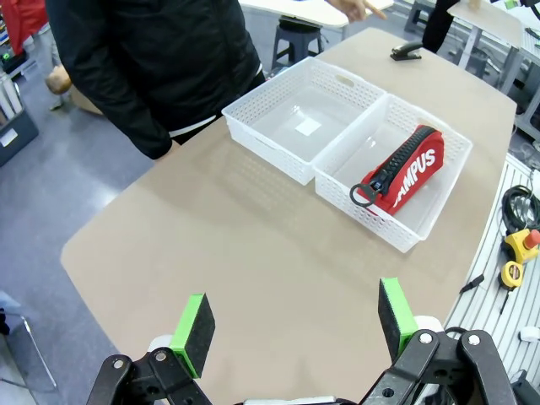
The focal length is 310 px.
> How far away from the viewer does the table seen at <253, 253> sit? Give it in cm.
48.7 centimetres
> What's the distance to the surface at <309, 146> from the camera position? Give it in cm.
61.3 centimetres
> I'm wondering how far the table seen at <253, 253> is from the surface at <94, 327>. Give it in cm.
126.2 centimetres
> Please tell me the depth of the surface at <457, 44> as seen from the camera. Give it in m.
2.655 metres
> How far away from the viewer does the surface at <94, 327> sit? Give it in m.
1.261 metres
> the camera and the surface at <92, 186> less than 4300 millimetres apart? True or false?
true
